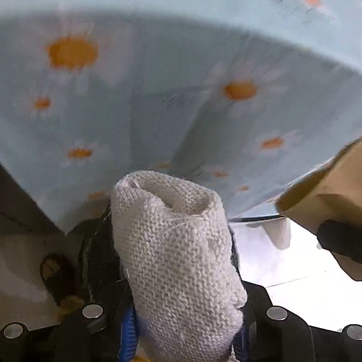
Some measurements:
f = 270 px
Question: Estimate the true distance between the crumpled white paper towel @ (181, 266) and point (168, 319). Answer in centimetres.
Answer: About 1.8 centimetres.

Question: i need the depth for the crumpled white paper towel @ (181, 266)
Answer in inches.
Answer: About 2.9 inches.

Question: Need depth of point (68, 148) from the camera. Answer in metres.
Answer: About 0.218 metres.

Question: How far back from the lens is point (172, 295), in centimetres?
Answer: About 7.4 centimetres.

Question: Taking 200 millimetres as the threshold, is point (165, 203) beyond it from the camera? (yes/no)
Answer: No.

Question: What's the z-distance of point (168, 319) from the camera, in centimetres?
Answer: About 7.4 centimetres.

